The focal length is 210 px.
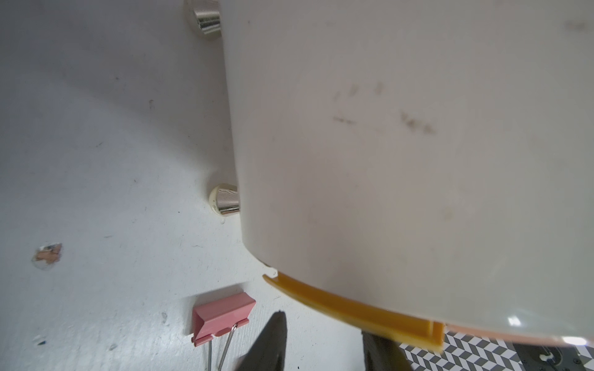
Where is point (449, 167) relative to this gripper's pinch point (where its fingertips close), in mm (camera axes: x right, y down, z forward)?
(31, -57, -47)

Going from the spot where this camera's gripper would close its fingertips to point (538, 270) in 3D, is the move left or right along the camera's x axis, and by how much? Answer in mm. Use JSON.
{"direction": "right", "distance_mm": 52}

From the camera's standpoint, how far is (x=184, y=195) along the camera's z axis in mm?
161

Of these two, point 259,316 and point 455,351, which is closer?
point 259,316

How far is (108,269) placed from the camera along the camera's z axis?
0.425ft

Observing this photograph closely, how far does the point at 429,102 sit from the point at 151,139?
0.17 m

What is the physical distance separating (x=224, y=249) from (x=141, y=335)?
77 mm

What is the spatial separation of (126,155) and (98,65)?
0.154 feet

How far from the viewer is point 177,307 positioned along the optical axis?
0.17 m

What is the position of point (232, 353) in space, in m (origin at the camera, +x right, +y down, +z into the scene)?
(-0.086, 0.149, 0.214)

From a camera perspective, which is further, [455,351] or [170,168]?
[455,351]

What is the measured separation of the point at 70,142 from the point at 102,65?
0.145 ft

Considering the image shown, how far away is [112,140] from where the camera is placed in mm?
125

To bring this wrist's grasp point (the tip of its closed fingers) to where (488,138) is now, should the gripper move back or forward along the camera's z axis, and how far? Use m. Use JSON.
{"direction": "back", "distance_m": 0.050}

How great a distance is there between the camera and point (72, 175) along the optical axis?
4.48 inches

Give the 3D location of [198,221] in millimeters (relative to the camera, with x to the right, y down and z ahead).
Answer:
(-97, 18, 172)

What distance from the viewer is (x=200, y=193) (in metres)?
0.17

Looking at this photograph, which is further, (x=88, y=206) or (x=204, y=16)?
(x=204, y=16)

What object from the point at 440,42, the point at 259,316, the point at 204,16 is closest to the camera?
the point at 440,42

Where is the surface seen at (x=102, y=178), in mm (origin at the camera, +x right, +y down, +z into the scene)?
(-126, -12, 123)

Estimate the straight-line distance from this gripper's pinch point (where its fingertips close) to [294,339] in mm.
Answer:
256

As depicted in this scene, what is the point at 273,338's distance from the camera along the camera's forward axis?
0.07 m

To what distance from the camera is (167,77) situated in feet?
0.47

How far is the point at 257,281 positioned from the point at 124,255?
0.13 meters

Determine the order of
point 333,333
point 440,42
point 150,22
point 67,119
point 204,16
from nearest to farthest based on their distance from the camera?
point 440,42 < point 67,119 < point 150,22 < point 204,16 < point 333,333

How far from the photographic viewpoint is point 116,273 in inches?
5.23

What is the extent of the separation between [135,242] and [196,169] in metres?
0.06
